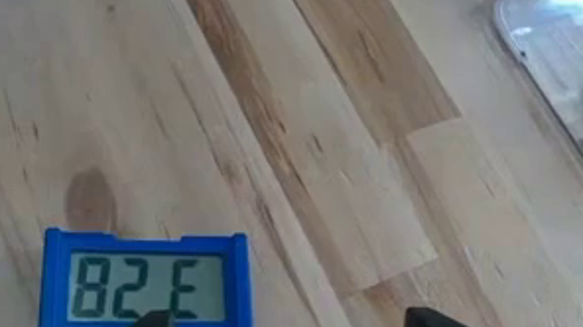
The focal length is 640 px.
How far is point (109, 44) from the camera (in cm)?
23.9
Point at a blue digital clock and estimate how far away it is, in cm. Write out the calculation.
Position in the image: (146, 294)
Edge pixels: (40, 291), (253, 291)
Apparent size = 253 - 40 = 213 px
True size: about 6.3 cm
Depth = focal length * true size / apparent size = 640 * 6.3 / 213 = 18.9 cm
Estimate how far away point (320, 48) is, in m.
0.26
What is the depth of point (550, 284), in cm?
23.7
